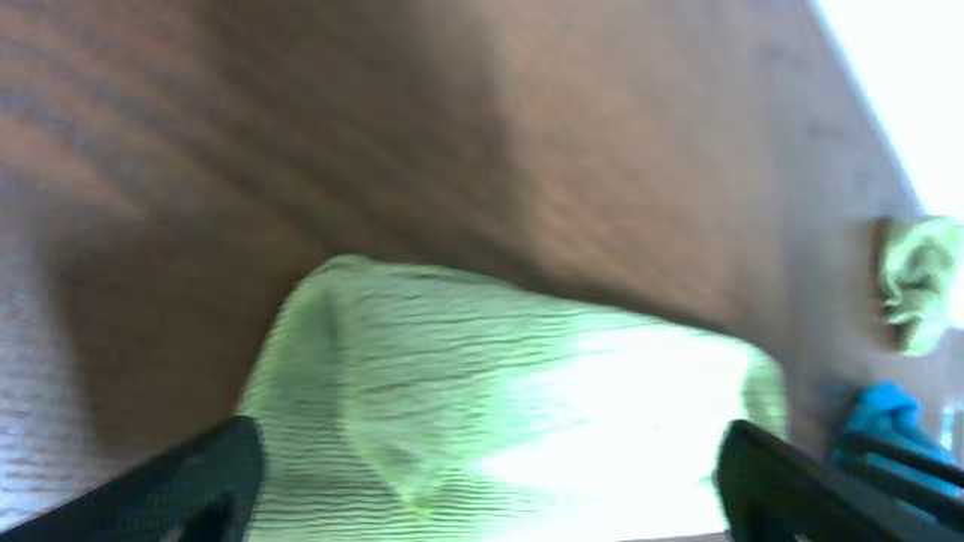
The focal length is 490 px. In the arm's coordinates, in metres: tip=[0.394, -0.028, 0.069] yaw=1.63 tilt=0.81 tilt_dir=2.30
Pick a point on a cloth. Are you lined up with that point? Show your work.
Cloth: at (497, 393)
Going straight down, the gripper lands at: (338, 383)
Gap right in the image ≈ 0.052 m
Gap up in the image ≈ -0.008 m
Image right, in the arm's axes = (cos(yaw), sin(yaw)) = (cos(1.63), sin(1.63)) = (-0.059, 0.998)
Image up, in the arm's axes = (-sin(yaw), cos(yaw)) = (-0.998, -0.059)
Move = gap right × image right + gap up × image up = 0.052 × (-0.059, 0.998) + (-0.008) × (-0.998, -0.059) = (0.005, 0.052) m
Target = tip + move = (0.394, -0.028) + (0.005, 0.052) = (0.399, 0.024) m
Distance to move = √(0.005² + 0.052²) = 0.052 m
Lined up (within 0.02 m)? 0.052 ≥ 0.02, so no
